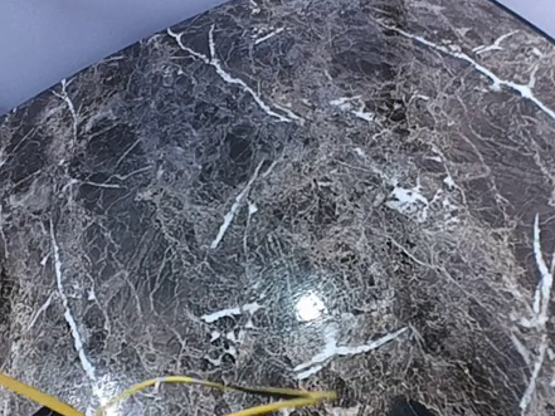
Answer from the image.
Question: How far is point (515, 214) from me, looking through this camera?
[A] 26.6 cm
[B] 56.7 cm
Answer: [A]

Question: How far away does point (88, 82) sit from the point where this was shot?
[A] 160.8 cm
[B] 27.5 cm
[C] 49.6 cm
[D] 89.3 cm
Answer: [C]

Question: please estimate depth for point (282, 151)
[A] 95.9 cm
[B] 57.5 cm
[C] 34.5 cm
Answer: [C]

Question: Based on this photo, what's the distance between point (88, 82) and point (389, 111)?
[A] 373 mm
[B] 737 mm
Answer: [A]

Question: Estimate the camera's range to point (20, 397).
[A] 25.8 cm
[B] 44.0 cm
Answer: [A]

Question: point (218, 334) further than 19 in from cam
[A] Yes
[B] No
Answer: [B]

